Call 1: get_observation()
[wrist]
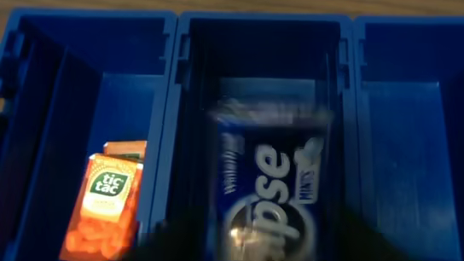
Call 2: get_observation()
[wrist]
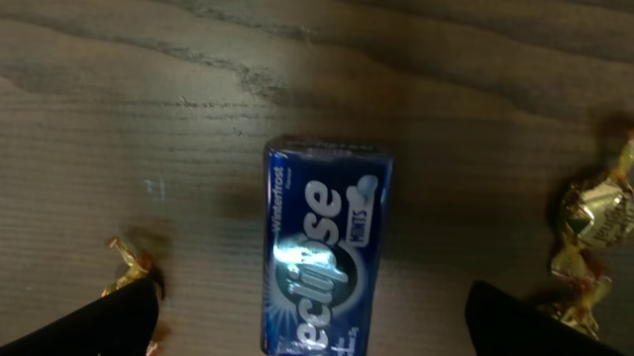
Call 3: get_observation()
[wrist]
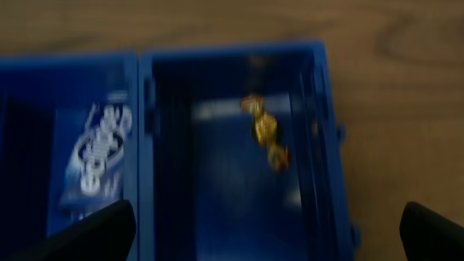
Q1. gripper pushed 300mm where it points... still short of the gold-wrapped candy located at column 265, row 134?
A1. no

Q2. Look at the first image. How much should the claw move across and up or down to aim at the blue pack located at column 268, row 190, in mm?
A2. left by 1mm / up by 16mm

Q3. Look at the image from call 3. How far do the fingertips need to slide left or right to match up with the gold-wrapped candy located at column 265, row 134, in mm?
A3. left by 6mm

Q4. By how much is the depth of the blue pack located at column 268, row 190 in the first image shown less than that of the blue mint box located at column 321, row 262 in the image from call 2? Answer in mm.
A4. 22mm

